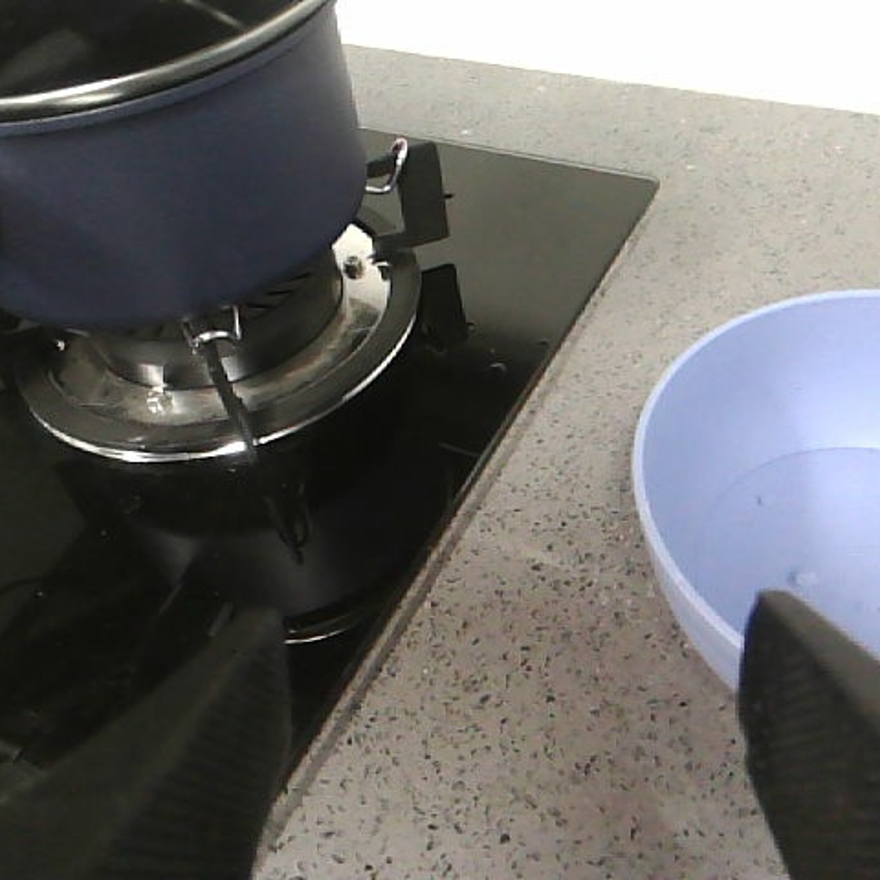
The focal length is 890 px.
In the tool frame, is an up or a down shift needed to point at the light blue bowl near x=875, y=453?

Down.

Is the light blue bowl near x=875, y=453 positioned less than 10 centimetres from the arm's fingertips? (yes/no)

No.

